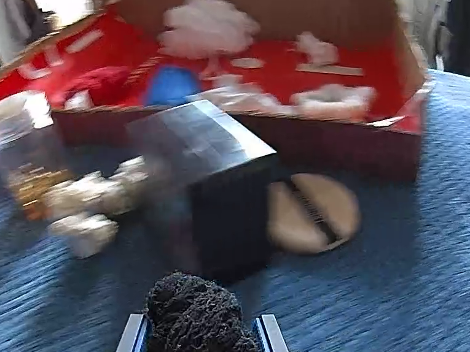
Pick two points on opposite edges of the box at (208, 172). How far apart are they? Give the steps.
Actual span ≈ 8.9 cm
Opposite edges: (193, 102), (232, 281)
Span in pixels = √((232 - 193)² + (281 - 102)²) = 183 px
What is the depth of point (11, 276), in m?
0.206
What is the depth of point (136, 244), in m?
0.209
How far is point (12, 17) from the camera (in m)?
1.528
